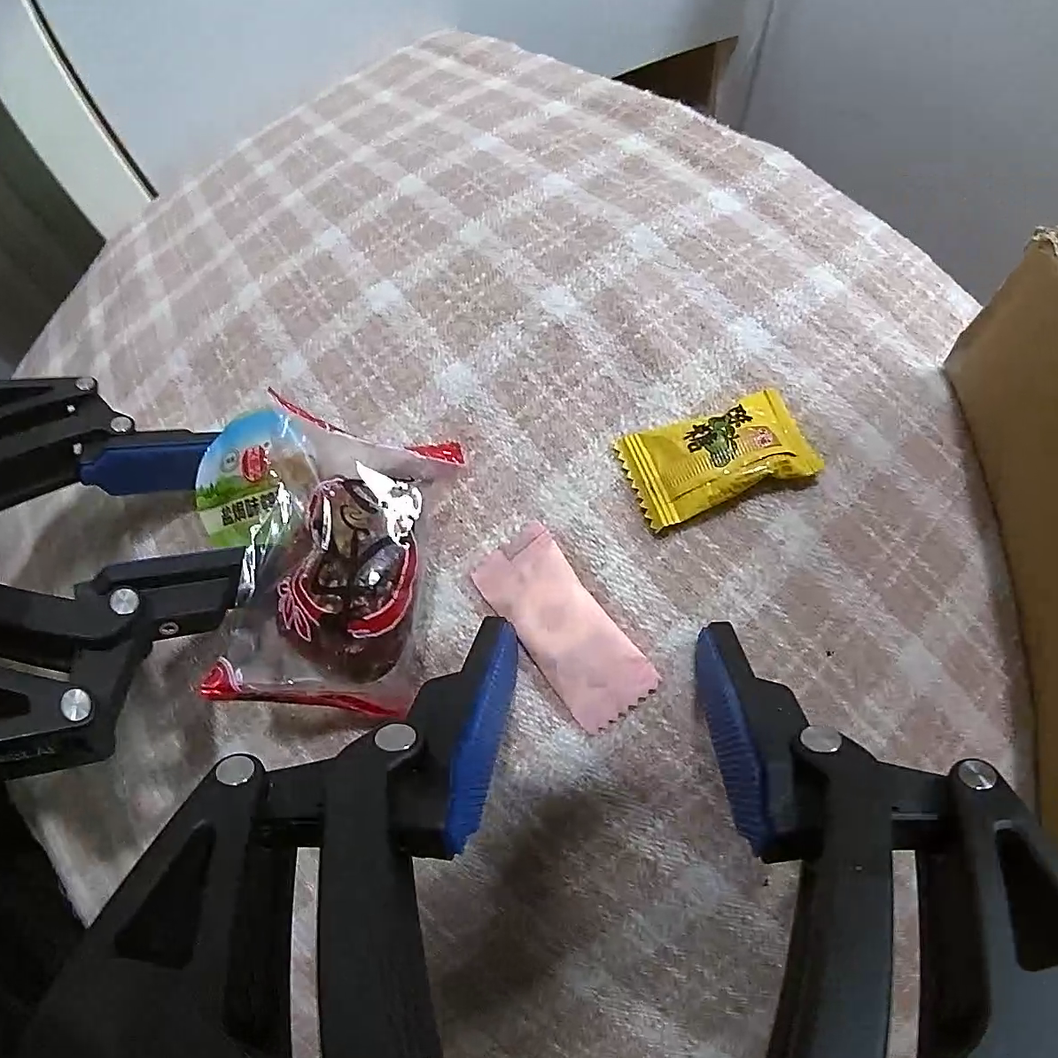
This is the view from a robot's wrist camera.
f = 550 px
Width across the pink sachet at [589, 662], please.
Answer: Around 0.020 m.
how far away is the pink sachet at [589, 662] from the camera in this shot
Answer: Around 0.121 m.
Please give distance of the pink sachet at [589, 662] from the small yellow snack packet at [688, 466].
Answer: Around 0.053 m.
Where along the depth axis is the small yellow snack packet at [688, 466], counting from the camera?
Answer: Around 0.133 m.
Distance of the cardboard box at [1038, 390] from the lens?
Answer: Around 0.101 m.
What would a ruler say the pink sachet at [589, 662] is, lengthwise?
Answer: Around 0.049 m.
